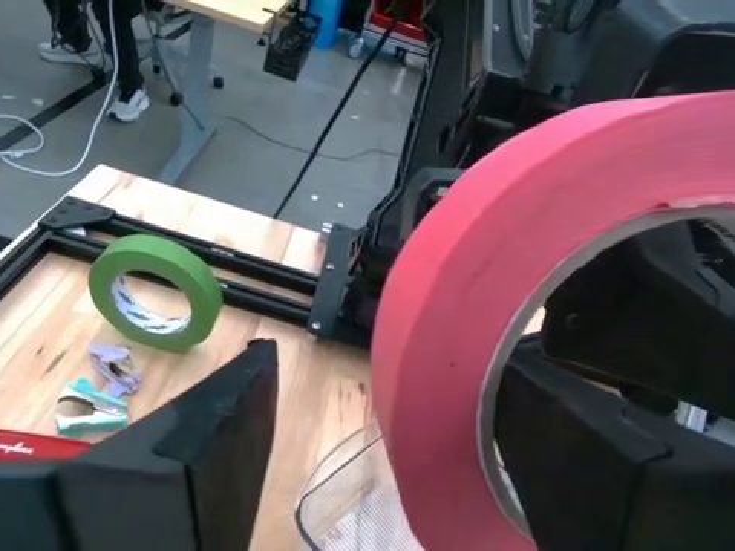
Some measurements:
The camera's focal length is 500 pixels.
Can you say whether the gripper must move left to come in line with the red roll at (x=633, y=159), which is not moving? Write 1 for yes and 0 for no. -> 0
Relative to the red roll, tell me if the green tape is right or left in the image. -> left
If the gripper has to reach the red roll, which way should it move vertically in the image, up or down? -> up
To reach where the red roll sits, must the green tape move closer to the camera or farther from the camera? -> closer
